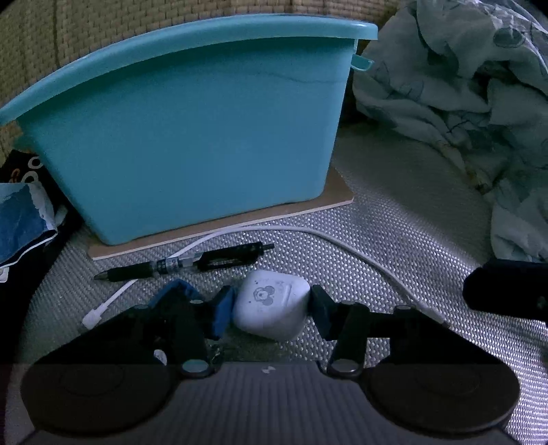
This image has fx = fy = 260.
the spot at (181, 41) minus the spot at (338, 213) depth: -5 in
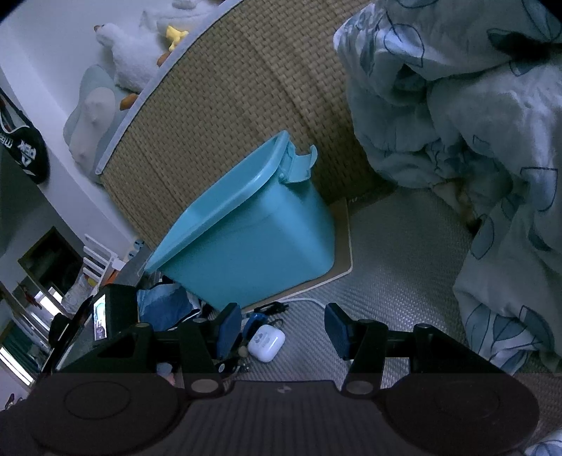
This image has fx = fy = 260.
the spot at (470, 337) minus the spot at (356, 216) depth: -9 in
